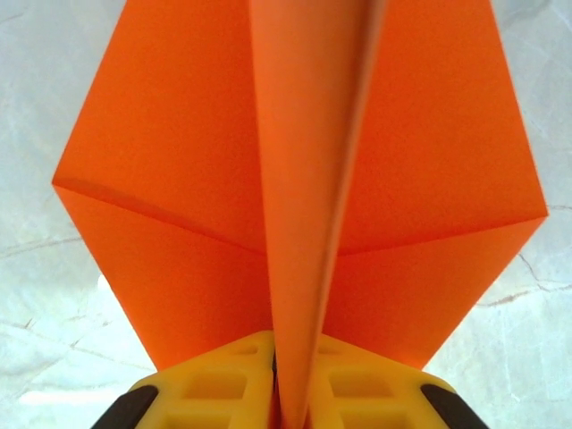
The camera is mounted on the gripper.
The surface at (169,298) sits 9 cm from the camera.
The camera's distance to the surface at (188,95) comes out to 8 cm.
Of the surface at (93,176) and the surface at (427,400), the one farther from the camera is the surface at (93,176).
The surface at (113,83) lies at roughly 8 cm from the camera.
